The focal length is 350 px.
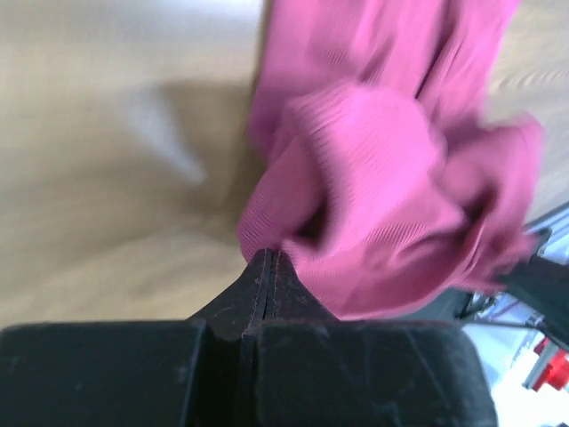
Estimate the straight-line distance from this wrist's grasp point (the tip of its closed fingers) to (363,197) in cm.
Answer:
5.2

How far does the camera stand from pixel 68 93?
117mm

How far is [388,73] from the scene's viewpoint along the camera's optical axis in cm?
18.8

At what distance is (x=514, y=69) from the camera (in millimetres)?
268

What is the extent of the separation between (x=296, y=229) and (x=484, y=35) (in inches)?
7.30

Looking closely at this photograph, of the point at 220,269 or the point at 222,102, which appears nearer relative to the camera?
the point at 222,102

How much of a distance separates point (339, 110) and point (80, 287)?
135 mm

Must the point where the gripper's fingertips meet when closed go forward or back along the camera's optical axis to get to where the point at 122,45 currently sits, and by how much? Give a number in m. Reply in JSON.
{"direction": "back", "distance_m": 0.030}

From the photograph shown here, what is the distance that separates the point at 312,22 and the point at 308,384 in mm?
162

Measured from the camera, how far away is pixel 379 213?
0.584 feet

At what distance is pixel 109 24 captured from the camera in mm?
114

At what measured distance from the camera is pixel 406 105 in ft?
0.55

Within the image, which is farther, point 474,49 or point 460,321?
point 460,321

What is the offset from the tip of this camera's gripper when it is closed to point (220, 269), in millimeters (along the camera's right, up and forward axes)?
(-31, -12, 42)

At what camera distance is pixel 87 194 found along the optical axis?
0.14 metres

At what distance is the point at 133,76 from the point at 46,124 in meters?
0.03

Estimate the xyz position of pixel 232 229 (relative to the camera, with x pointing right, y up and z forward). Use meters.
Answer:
(-0.029, -0.006, 0.183)

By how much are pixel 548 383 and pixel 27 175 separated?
5.191ft

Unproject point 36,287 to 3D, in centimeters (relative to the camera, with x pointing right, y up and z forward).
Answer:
(-10.2, -2.8, 13.9)

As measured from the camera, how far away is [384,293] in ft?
0.62

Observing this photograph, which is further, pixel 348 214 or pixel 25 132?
pixel 348 214

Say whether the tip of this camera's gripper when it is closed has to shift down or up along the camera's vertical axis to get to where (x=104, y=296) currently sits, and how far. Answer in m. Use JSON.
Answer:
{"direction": "down", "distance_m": 0.020}

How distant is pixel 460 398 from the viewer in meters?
0.03

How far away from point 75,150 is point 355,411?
0.438 feet

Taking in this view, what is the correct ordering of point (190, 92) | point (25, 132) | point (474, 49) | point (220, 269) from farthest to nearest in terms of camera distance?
point (474, 49)
point (220, 269)
point (190, 92)
point (25, 132)

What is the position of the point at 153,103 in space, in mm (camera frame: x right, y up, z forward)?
(-52, 44, 133)

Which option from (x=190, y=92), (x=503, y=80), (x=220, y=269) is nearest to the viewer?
(x=190, y=92)
